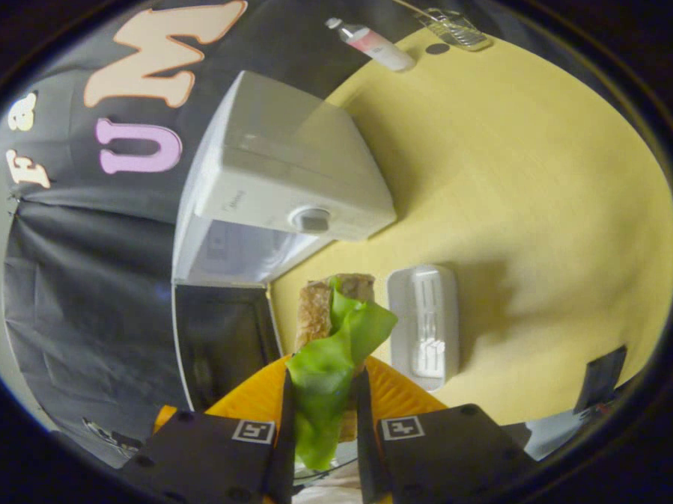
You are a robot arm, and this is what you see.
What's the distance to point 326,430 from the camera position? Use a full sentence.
Seen from the camera, point 326,430 lies at a depth of 79 mm.
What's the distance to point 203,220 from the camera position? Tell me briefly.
Judging by eye, point 203,220 is 255 mm from the camera.
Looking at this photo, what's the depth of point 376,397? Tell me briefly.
Point 376,397 is at a depth of 89 mm.
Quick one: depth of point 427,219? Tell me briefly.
Measured from the camera, point 427,219 is 296 mm away.
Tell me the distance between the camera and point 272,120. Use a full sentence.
From where the picture was taken, point 272,120 is about 221 mm away.
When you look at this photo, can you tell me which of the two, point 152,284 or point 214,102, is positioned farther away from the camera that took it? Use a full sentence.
Comparing point 214,102 and point 152,284, the more distant object is point 152,284.
